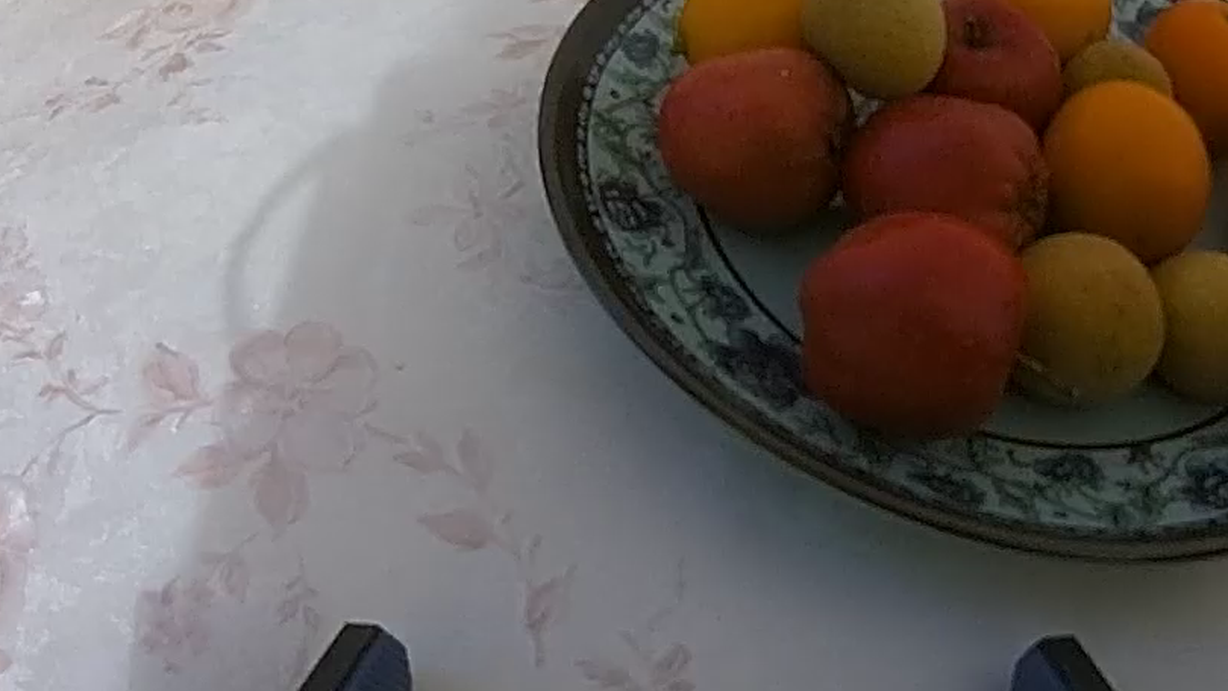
With a gradient filter shading the lower part of the frame, which of the red apple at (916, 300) or the piled fruit at (1027, 170) receives heavier shading? Return JSON. -> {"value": "the red apple"}
Scanning this photo from bottom to top, which do you reach first, the red apple or the piled fruit at (1027, 170)? Return JSON. -> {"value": "the red apple"}
